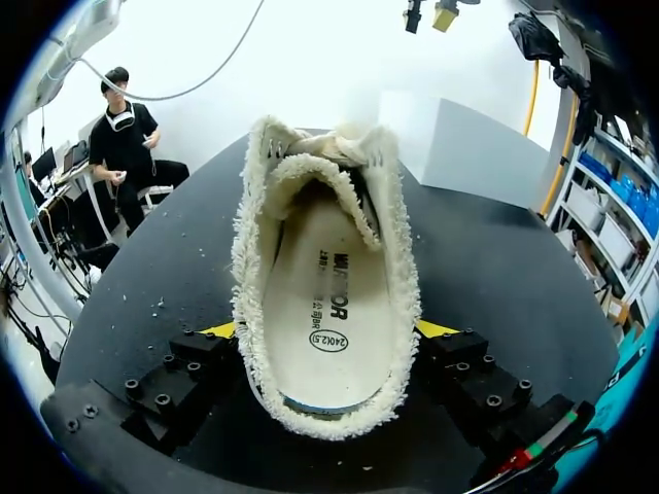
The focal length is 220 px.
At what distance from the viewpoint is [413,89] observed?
99.0 centimetres

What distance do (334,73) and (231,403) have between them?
1568mm

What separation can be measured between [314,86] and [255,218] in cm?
148.5

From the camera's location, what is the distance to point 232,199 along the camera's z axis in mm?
234

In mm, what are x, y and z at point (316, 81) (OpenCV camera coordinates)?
(-83, -1060, 1136)

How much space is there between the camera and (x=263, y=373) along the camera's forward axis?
0.062 metres

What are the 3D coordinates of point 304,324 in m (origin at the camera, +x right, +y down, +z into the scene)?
(-0.012, 0.038, 0.096)

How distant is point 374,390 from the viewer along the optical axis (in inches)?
2.66

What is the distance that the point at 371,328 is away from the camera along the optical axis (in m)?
0.095

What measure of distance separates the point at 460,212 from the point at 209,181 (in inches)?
13.96

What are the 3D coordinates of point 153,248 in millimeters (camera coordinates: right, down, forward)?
(-169, 5, 160)

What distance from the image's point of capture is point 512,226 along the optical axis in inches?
9.66

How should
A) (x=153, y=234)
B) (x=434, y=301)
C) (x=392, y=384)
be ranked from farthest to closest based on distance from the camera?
(x=153, y=234)
(x=434, y=301)
(x=392, y=384)

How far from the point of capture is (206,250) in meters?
0.166

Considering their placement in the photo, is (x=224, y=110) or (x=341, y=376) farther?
(x=224, y=110)

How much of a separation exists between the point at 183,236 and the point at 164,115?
186.8 cm

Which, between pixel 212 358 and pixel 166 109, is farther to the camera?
pixel 166 109

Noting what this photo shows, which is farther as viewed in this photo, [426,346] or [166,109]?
[166,109]

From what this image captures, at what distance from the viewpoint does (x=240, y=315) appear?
7.1 centimetres

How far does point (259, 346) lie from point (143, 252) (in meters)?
0.181

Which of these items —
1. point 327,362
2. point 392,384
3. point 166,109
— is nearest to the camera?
point 392,384

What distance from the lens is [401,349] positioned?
68mm

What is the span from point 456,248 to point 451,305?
2.99 inches
